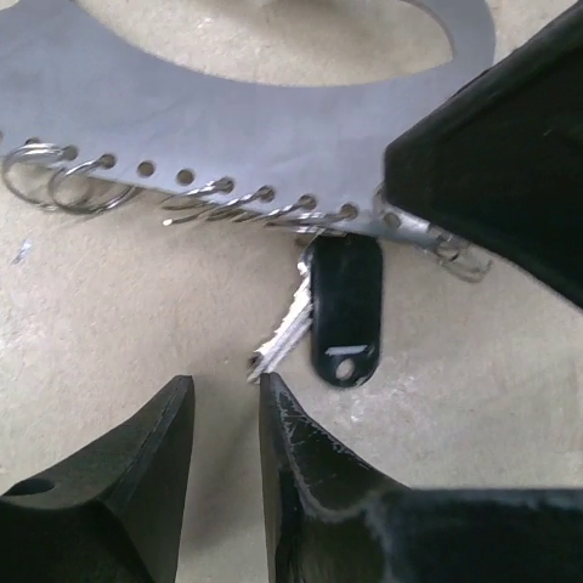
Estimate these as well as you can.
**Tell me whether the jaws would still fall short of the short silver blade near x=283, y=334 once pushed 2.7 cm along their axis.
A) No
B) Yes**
A

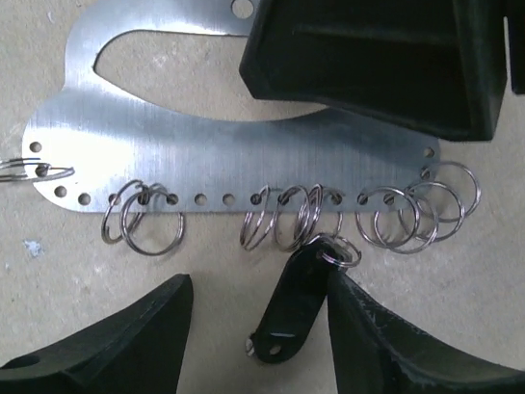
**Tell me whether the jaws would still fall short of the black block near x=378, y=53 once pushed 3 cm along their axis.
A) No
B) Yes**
A

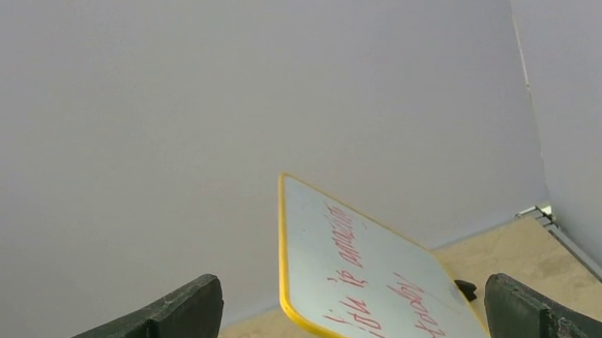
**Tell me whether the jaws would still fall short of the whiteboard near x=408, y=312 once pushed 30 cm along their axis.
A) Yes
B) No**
B

